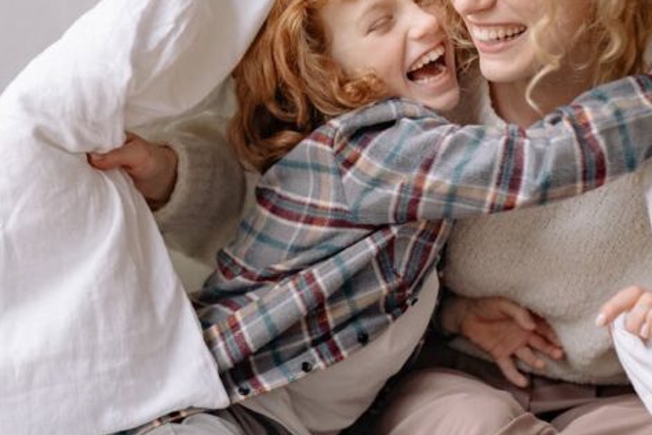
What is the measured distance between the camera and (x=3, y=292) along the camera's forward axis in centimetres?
156

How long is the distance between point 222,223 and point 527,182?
459 millimetres

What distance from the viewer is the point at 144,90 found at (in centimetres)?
162

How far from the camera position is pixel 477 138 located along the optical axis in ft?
5.06

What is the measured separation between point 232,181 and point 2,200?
34 centimetres

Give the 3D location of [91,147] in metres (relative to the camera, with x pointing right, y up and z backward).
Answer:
(-0.25, 0.07, -1.60)

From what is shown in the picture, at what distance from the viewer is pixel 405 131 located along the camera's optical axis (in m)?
1.57

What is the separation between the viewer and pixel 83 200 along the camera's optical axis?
1584 mm

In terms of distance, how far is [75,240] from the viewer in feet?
5.17

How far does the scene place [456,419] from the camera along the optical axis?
5.03ft

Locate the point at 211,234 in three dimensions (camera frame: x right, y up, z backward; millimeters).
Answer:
(-138, -21, -1824)

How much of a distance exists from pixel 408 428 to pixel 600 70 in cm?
43

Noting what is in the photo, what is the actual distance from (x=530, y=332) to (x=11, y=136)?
2.02ft

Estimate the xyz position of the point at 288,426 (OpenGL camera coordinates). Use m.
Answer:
(-0.04, -0.22, -1.61)

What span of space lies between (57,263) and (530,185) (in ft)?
1.61

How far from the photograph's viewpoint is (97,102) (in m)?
1.57

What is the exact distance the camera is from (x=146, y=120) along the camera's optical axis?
169cm

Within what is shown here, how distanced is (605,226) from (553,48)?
8.3 inches
